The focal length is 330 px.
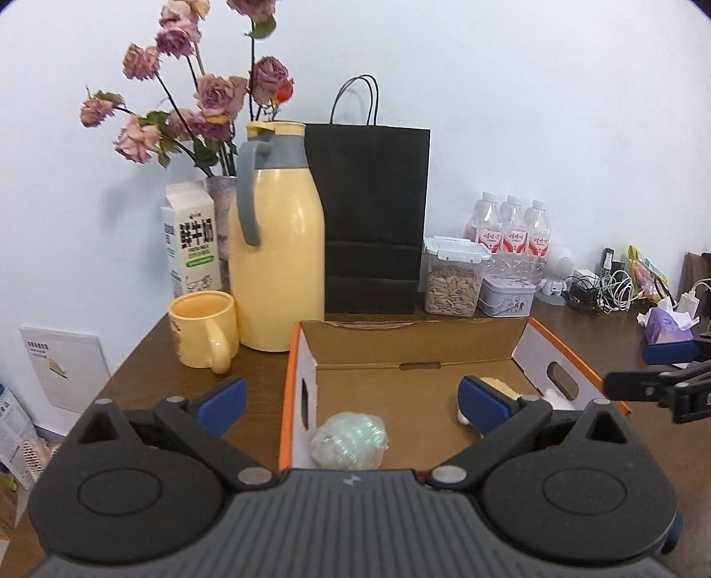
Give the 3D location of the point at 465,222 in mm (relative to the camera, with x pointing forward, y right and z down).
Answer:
(669, 240, -160)

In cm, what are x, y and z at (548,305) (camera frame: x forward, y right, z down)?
(67.4, 45.1, 1.9)

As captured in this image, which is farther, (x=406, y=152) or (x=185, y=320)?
(x=406, y=152)

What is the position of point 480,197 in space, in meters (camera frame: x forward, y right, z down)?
(0.649, 0.270, -0.212)

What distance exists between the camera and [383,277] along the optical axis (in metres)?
0.583

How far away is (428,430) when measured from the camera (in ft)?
1.096

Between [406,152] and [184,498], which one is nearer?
[184,498]

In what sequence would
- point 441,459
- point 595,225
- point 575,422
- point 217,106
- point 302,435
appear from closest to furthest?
point 575,422, point 302,435, point 441,459, point 217,106, point 595,225

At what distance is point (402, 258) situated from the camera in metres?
0.571

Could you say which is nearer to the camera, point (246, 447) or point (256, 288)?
point (246, 447)

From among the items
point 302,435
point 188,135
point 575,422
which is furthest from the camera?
point 188,135

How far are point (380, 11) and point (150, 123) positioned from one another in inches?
19.29

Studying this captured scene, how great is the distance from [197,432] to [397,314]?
546 mm

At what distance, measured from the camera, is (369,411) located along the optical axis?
362 millimetres

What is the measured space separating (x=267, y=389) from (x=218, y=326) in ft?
0.320

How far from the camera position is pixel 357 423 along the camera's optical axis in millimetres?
264

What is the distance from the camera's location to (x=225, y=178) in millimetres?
490

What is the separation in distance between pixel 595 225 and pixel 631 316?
0.837 ft

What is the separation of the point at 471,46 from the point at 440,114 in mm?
186

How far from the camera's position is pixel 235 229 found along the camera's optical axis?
406 mm

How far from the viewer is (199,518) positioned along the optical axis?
0.144 feet

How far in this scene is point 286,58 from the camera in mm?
520

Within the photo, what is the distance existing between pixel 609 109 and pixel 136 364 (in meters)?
1.145
